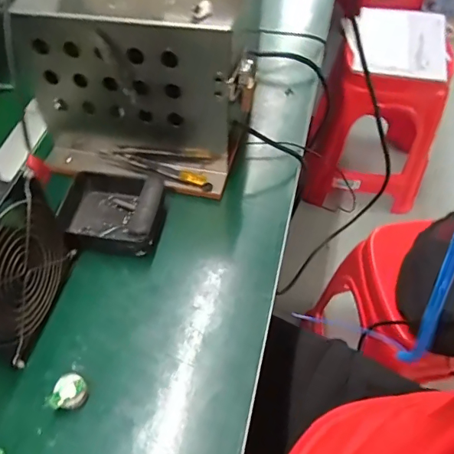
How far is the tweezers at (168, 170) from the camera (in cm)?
46.5
